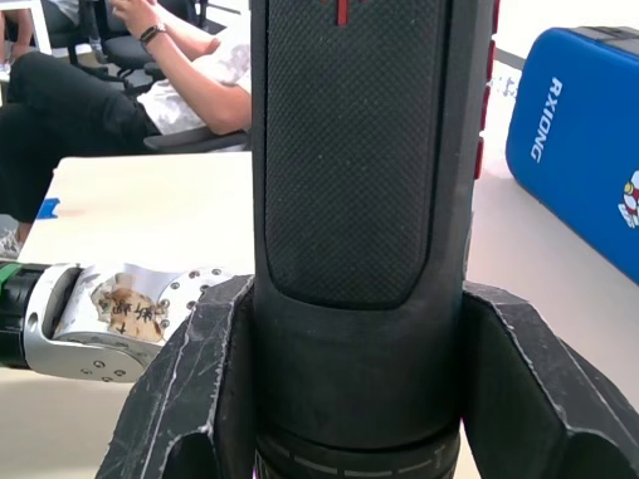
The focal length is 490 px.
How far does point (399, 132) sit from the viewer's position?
0.209 feet

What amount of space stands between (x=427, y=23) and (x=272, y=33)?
20 mm

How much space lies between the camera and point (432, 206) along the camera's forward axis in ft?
0.220

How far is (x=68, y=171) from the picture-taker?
60.8 cm

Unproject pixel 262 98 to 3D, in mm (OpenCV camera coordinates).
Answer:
(-8, -20, 68)

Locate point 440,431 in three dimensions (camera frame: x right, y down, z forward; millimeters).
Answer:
(20, 31, 80)

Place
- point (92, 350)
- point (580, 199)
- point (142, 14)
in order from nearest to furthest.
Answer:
point (92, 350) → point (580, 199) → point (142, 14)

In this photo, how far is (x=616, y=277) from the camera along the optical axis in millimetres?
494

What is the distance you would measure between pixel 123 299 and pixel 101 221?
31.7 cm

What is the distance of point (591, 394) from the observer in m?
0.060

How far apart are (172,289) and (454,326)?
7.72 inches

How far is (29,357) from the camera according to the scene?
0.233m

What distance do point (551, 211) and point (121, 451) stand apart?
24.26 inches

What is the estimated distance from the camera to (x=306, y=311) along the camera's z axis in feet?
0.238

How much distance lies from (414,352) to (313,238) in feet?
0.076

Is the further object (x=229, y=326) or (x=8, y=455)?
(x=8, y=455)

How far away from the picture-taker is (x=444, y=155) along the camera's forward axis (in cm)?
6.5

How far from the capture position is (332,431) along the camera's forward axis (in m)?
0.077

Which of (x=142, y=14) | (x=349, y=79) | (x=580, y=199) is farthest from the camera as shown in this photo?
(x=142, y=14)

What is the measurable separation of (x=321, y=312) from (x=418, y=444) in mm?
28

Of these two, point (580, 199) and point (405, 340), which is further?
point (580, 199)

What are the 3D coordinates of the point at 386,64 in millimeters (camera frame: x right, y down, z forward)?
(9, -22, 61)

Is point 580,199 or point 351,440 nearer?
point 351,440
